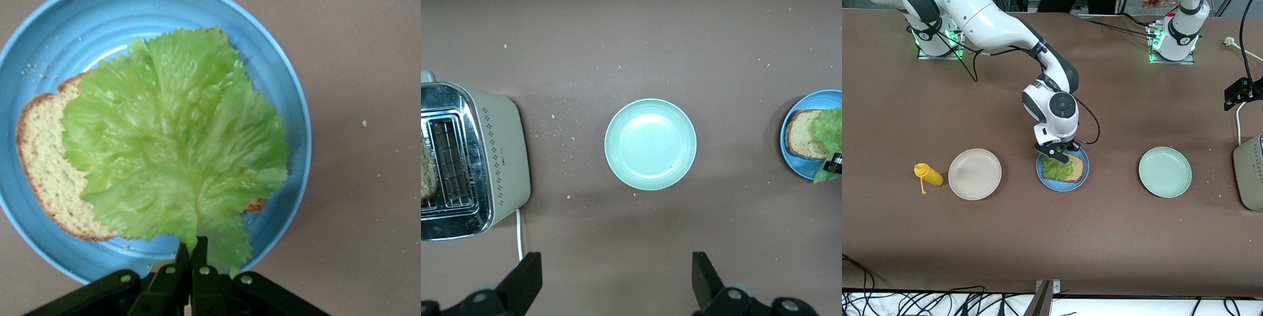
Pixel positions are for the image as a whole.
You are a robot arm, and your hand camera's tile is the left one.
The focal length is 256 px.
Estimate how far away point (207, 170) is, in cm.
14.3
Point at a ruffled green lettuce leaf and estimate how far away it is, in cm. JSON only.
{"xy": [178, 145], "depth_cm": 14.2}
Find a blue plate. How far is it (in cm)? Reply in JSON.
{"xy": [290, 98], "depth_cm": 15.4}
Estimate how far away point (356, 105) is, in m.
0.177
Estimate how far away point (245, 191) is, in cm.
14.7
